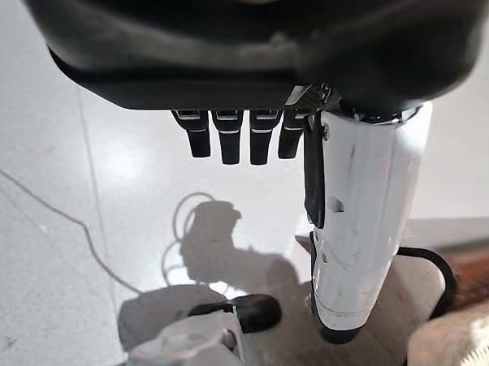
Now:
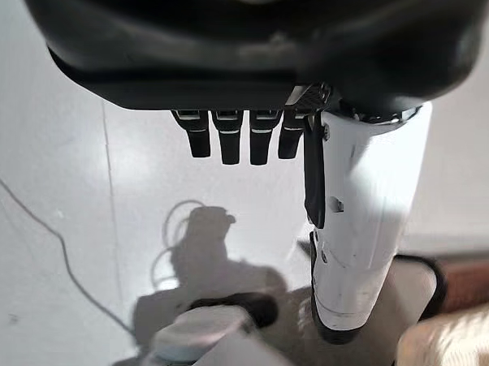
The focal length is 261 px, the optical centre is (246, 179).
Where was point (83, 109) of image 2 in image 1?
[61, 114]
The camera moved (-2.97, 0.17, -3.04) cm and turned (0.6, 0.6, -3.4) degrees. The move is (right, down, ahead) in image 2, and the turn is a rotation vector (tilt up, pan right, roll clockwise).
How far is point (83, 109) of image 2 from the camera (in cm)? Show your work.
Same point in image 1: (61, 114)
Lens distortion: small
With the camera's turn undone = (61, 114) rotated by (-0.6, -0.6, 3.4) degrees = (62, 105)
Parallax in x = 62 - 83 = -21 px
Pixels from centre = 62 - 246 = -184 px
Depth = (focal length × move right - pixels from centre × move ahead) / parallax = (261 × (-2.97) - (-184) × (-3.04)) / (-21) = (-775.17 - 559.36) / (-21) = -1334.53 / (-21) = 63.5 cm
